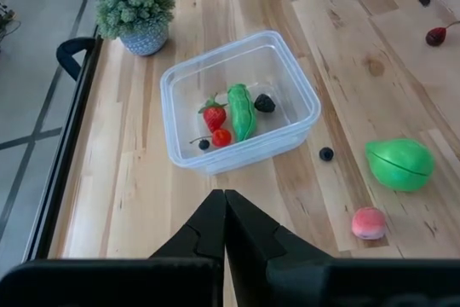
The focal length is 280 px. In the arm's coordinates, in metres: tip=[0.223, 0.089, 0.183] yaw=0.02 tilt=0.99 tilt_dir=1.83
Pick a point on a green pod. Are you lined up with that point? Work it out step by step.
Green pod: at (241, 112)
Going straight down, the gripper lands at: (284, 284)
Error right in the picture ≈ -0.018 m
Error up in the picture ≈ 0.197 m
Picture right, in the arm's axes = (cos(yaw), sin(yaw)) = (cos(0.02), sin(0.02)) = (1.000, 0.020)
Picture up, in the arm's axes = (-sin(yaw), cos(yaw)) = (-0.020, 1.000)
Move = error right × picture right + error up × picture up = -0.018 × (1.000, 0.020) + 0.197 × (-0.020, 1.000) = (-0.022, 0.197) m
New position = tip + move = (0.223, 0.089) + (-0.022, 0.197) = (0.201, 0.286) m
Distance to move = √((-0.022)² + 0.197²) = 0.198 m
Lined up (within 0.02 m)? 0.198 ≥ 0.02, so no
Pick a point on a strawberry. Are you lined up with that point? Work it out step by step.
Strawberry: at (215, 115)
Going straight down, the gripper lands at: (284, 284)
Error right in the picture ≈ -0.053 m
Error up in the picture ≈ 0.204 m
Picture right, in the arm's axes = (cos(yaw), sin(yaw)) = (cos(0.02), sin(0.02)) = (1.000, 0.020)
Picture up, in the arm's axes = (-sin(yaw), cos(yaw)) = (-0.020, 1.000)
Move = error right × picture right + error up × picture up = -0.053 × (1.000, 0.020) + 0.204 × (-0.020, 1.000) = (-0.057, 0.203) m
New position = tip + move = (0.223, 0.089) + (-0.057, 0.203) = (0.166, 0.292) m
Distance to move = √((-0.057)² + 0.203²) = 0.211 m
Lined up (within 0.02 m)? 0.211 ≥ 0.02, so no
